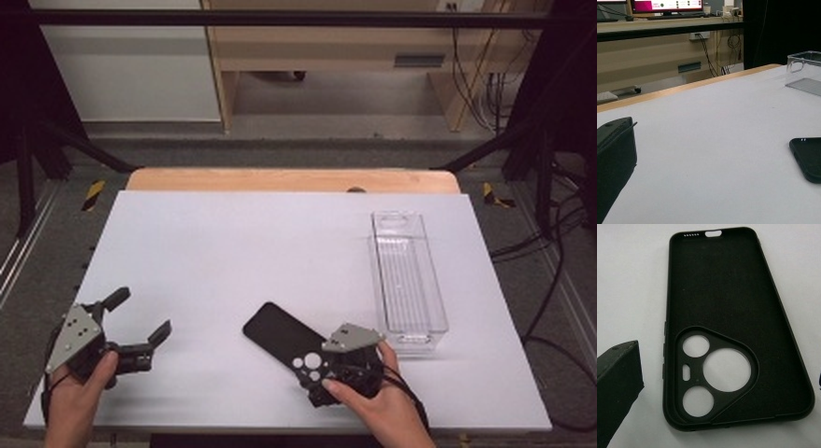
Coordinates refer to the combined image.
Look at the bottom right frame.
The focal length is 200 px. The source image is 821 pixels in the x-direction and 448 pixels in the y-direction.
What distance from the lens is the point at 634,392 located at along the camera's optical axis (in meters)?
0.084

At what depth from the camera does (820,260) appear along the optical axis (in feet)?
0.550

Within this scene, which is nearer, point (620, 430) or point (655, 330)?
point (620, 430)

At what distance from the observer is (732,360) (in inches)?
4.90

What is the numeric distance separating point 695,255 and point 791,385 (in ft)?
0.433

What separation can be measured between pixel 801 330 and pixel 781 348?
21 mm

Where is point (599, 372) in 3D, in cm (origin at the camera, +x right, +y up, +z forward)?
(-3.4, -1.2, 6.4)

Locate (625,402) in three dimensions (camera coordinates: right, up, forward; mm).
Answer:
(-31, -25, 76)

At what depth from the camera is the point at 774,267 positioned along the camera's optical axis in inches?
6.54

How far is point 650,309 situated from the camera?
0.150 m

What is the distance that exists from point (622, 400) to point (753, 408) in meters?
0.067

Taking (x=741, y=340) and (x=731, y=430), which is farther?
(x=741, y=340)

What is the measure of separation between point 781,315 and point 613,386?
11.3 cm

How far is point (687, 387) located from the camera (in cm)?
11.7

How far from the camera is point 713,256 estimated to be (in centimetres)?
17.7

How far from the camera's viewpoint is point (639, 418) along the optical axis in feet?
0.362

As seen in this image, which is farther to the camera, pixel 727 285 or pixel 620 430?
pixel 727 285

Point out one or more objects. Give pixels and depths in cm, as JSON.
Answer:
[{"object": "case", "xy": [726, 294], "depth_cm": 15.3}]
